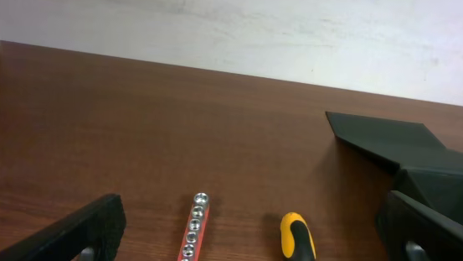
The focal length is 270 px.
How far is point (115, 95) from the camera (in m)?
0.46
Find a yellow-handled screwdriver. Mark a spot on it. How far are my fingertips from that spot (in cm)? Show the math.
Where the fingertips would meet: pixel (252, 207), depth ≈ 9.5 cm
Yellow-handled screwdriver: pixel (297, 240), depth ≈ 24.3 cm
Forward = object depth - fingertip depth = 24.3 - 9.5 = 14.8 cm
Right of the fingertips ≈ 3.9 cm
Down from the fingertips ≈ 8.2 cm
Straight-line distance = √(forward² + right² + down²) = √(14.8² + 3.9² + 8.2²) = 17.4 cm
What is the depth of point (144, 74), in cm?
55.2
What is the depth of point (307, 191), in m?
0.34
